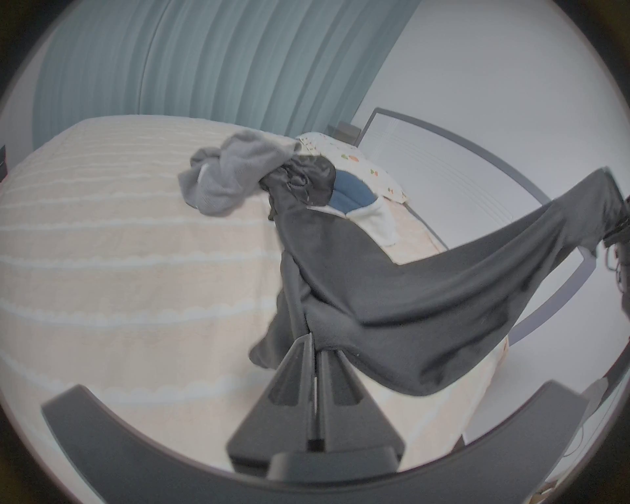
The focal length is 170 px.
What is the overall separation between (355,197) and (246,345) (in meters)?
0.384

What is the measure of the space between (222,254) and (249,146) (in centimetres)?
20.6

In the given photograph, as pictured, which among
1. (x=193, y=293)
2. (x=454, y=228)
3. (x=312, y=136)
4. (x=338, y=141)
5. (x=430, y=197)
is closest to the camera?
(x=193, y=293)

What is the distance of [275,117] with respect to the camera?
110.0cm

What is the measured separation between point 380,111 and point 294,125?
27.23 inches

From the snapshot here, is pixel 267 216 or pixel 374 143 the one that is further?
pixel 374 143

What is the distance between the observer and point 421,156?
2.313 feet

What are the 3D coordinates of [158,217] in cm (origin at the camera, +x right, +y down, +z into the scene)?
(-23.9, -5.3, 20.1)

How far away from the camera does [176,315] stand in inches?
5.50

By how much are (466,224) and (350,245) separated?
2.040ft

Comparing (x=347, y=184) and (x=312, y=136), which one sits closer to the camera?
(x=347, y=184)

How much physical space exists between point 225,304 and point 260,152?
0.271 meters

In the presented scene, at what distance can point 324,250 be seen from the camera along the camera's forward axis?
0.252 m

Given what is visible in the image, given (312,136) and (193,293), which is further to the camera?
(312,136)

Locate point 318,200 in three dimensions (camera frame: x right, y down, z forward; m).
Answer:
(0.009, -0.126, 0.412)

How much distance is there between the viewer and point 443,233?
62.7 centimetres

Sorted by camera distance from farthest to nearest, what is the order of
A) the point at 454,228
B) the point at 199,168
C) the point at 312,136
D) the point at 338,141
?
1. the point at 338,141
2. the point at 312,136
3. the point at 454,228
4. the point at 199,168

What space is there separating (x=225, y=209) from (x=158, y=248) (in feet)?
0.434

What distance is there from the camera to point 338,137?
1.241 m

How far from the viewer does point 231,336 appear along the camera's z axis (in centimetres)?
15.4

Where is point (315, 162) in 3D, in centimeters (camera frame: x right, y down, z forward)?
(0.2, -21.5, 38.0)

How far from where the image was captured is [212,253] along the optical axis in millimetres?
209

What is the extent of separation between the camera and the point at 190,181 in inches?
9.87
